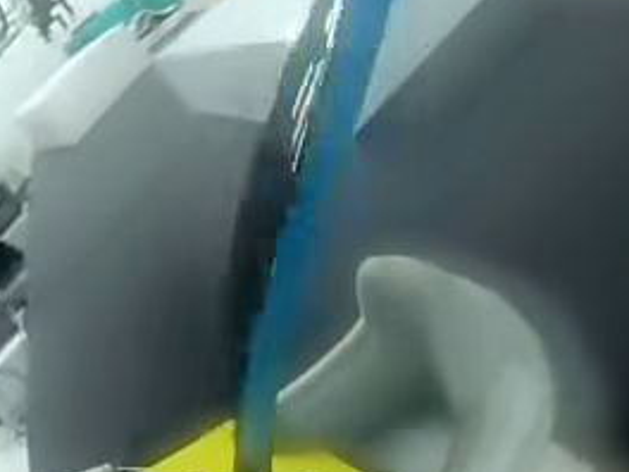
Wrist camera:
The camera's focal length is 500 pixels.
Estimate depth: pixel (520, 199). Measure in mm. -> 280 mm
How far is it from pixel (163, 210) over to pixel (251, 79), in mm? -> 175 mm
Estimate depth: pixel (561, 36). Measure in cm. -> 35.5 cm
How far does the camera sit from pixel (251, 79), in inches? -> 18.6 in
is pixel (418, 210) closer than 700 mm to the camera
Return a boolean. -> true
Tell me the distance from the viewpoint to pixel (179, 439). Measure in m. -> 0.295 m
